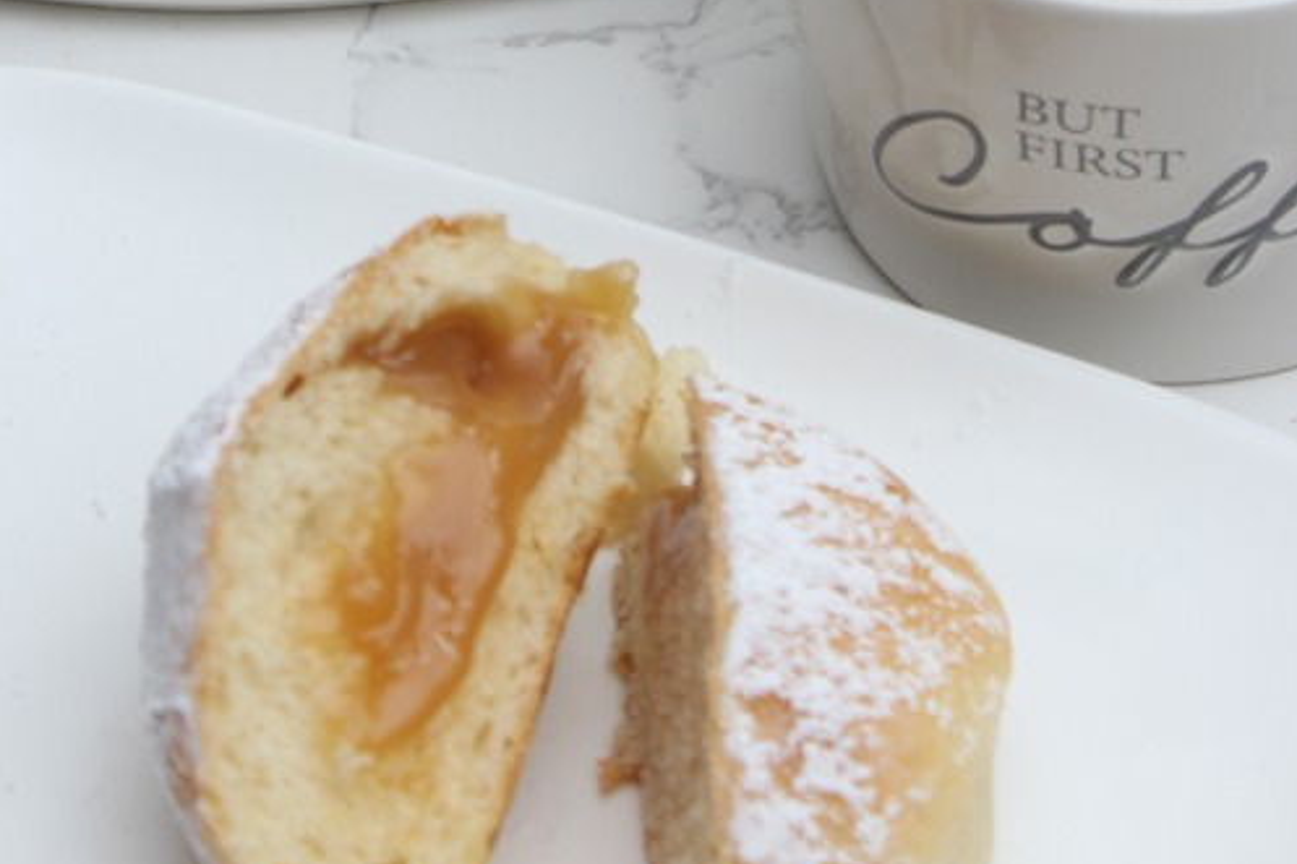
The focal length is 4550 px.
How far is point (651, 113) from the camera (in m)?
0.533
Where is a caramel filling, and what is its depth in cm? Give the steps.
Pixel: (463, 484)
Edges: (369, 742), (533, 293)
Size in the image = √((533 − 369)² + (742 − 293)²) = 478 px
Actual size ≈ 4.7 cm
Depth = focal length × actual size ÷ size in the image = 4550 × 4.7 ÷ 478 = 44.7 cm
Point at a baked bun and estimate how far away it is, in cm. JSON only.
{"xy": [382, 578], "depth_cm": 43.5}
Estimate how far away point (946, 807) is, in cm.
41.9
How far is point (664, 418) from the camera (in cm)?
45.2
